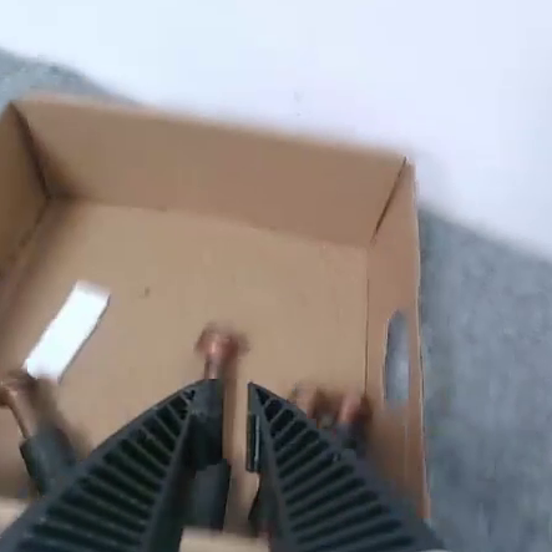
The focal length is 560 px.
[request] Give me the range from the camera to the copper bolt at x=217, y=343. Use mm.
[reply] Somewhere near 256 millimetres.
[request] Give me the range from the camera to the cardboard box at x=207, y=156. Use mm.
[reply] Somewhere near 279 millimetres.
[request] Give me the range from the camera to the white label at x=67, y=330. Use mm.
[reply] Somewhere near 266 millimetres.
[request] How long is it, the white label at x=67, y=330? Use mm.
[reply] About 51 millimetres.
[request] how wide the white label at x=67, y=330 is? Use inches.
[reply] I'd put it at 0.7 inches.
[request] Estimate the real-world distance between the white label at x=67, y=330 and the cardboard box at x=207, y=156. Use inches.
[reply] Just about 4.3 inches.
